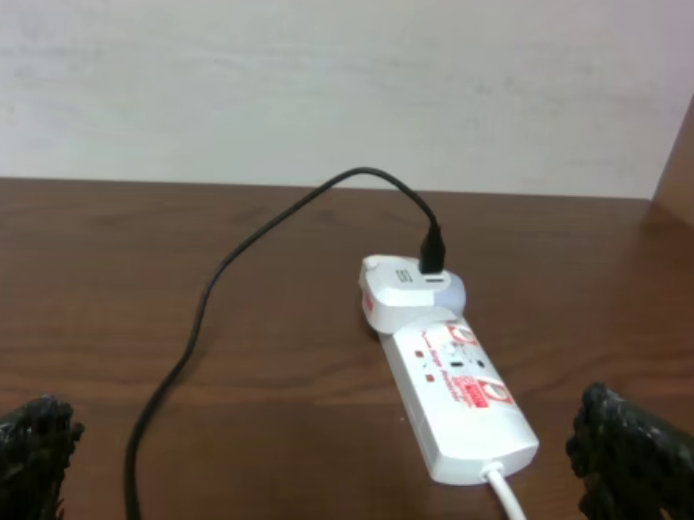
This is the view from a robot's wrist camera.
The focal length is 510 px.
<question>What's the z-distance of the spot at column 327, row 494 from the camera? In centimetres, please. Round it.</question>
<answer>Estimated at 27 cm.</answer>
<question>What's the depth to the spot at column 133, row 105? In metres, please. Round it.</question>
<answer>The spot at column 133, row 105 sits about 0.55 m away.</answer>
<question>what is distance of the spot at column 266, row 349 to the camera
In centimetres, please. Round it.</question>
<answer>The depth is 36 cm.</answer>
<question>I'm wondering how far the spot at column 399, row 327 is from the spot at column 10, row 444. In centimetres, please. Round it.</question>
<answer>I'd say 29 cm.</answer>
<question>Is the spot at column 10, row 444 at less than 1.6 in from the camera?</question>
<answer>No.</answer>
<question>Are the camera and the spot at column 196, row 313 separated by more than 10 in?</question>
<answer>Yes.</answer>
